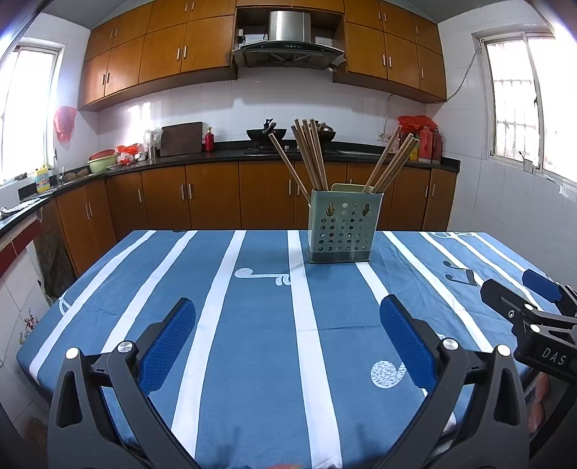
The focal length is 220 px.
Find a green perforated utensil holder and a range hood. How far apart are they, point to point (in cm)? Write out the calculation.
Green perforated utensil holder: at (343, 215), depth ≈ 38.7 cm
Range hood: at (289, 46), depth ≈ 119.9 cm
Difference in the image plane ≈ 134.3 cm
Depth difference = 119.9 - 38.7 = 81.2 cm
Straight-line distance = √(difference in the image plane² + depth difference²) = √(134.3² + 81.2²) = 156.9 cm
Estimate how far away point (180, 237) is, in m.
0.506
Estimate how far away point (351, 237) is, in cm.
40.9
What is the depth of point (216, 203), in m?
1.490
